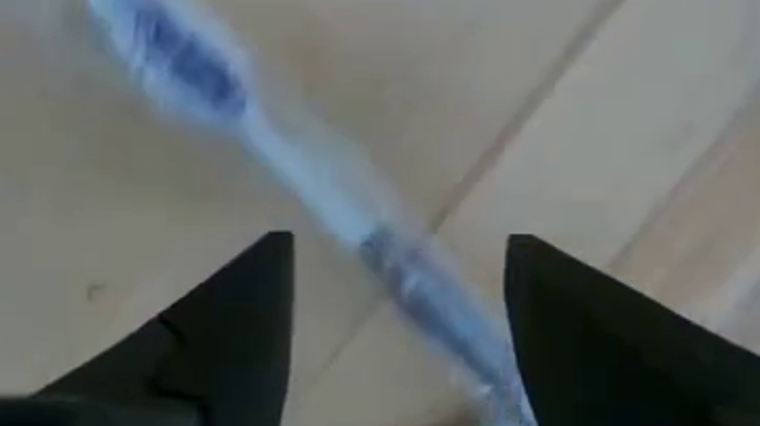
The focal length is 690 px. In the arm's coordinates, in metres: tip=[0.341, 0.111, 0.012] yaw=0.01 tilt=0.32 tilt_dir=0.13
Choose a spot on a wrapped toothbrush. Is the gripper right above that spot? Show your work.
Wrapped toothbrush: at (273, 163)
Where the gripper would land: (351, 202)
Offset right in the picture ≈ -0.015 m
Offset up in the picture ≈ 0.010 m
Picture right, in the arm's axes = (cos(yaw), sin(yaw)) = (cos(0.01), sin(0.01)) = (1.000, 0.010)
Picture up, in the arm's axes = (-sin(yaw), cos(yaw)) = (-0.010, 1.000)
Move = offset right * picture right + offset up * picture up = -0.015 * (1.000, 0.010) + 0.010 * (-0.010, 1.000) = (-0.015, 0.010) m
New position = tip + move = (0.341, 0.111) + (-0.015, 0.010) = (0.326, 0.121) m
Distance to move = sqrt((-0.015)^2 + 0.010^2) = 0.018 m
Lined up (within 0.02 m)? 0.018 < 0.02, so yes
